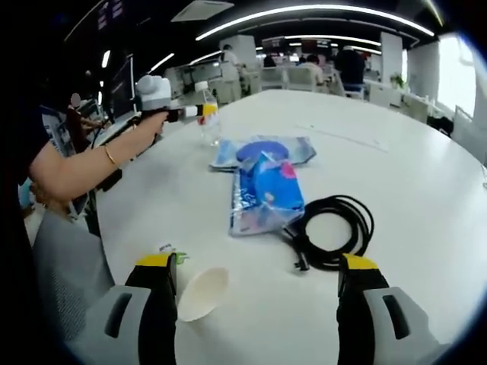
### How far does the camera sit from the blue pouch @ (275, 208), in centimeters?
18.3 cm.

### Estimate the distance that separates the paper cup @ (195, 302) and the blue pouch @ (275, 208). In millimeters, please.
136 mm.

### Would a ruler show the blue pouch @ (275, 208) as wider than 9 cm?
Yes.

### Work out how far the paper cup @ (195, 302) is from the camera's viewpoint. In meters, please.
0.118 m.

